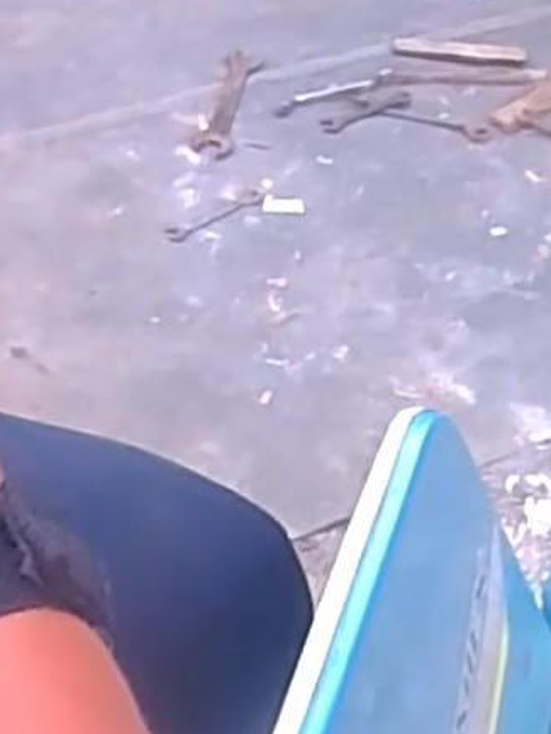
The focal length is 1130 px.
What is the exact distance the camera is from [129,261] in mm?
1511

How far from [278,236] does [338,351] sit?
248mm

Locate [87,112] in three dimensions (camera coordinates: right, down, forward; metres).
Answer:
(-0.283, -0.384, 1.717)

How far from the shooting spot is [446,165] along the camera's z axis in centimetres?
163.9

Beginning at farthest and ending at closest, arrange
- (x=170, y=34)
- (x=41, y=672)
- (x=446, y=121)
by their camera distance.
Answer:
(x=170, y=34)
(x=446, y=121)
(x=41, y=672)

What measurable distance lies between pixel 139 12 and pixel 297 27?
27.2cm

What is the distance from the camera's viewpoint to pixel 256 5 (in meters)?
1.90

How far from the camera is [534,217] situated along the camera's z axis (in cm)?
153.6

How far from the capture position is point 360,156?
1636mm

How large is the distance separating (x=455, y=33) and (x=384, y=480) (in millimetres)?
1637

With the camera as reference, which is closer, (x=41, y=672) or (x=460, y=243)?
(x=41, y=672)

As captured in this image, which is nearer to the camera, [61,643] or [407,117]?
[61,643]

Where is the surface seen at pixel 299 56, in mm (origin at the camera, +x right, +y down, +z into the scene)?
(38, -494, 1787)

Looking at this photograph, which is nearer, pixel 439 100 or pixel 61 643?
pixel 61 643

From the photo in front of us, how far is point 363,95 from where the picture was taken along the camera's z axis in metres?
1.70

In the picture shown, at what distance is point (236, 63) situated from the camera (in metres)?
1.77

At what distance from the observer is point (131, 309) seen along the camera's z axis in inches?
56.80

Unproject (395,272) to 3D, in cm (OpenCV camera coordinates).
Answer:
(15.7, -12.4, 146.3)

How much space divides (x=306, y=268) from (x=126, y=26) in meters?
0.65

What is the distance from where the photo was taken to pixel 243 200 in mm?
1581

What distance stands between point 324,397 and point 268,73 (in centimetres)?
64.6

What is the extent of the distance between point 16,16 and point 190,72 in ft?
1.22

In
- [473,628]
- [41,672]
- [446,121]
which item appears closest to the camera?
[41,672]
